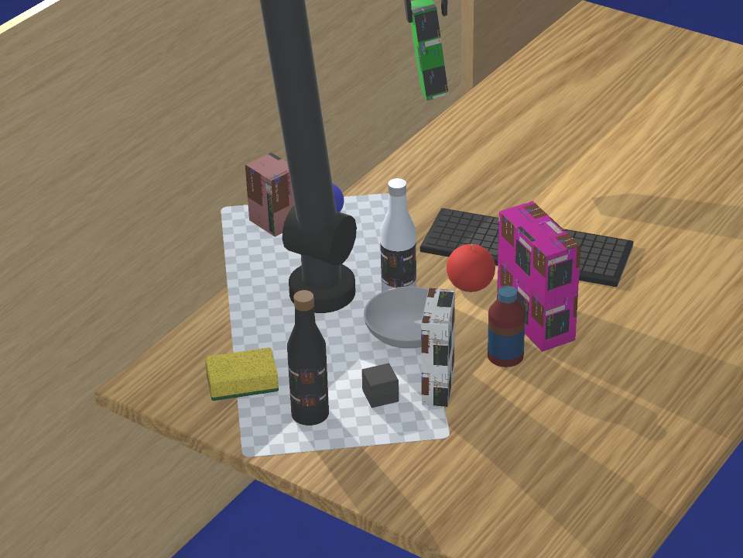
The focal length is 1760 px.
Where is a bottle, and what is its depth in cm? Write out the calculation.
Location: (398, 240)
Opposite edges: (380, 235), (415, 234)
Apparent size = √((415 - 380)² + (235 - 234)²) = 35 px
Actual size ≈ 5.8 cm
Distance from the camera = focal length · actual size / apparent size = 1760 · 5.8 / 35 = 291.7 cm
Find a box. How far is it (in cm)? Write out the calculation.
Location: (437, 346)
Opposite edges: (438, 288), (438, 405)
Apparent size = 405 - 288 = 117 px
Actual size ≈ 18.7 cm
Distance from the camera = focal length · actual size / apparent size = 1760 · 18.7 / 117 = 281.3 cm
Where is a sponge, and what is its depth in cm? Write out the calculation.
Location: (241, 373)
Opposite edges: (208, 378), (276, 369)
Apparent size = √((276 - 208)² + (378 - 369)²) = 69 px
Actual size ≈ 11.0 cm
Distance from the camera = focal length · actual size / apparent size = 1760 · 11.0 / 69 = 280.6 cm
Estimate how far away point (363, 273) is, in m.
3.086
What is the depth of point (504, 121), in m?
3.492
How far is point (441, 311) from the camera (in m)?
2.719
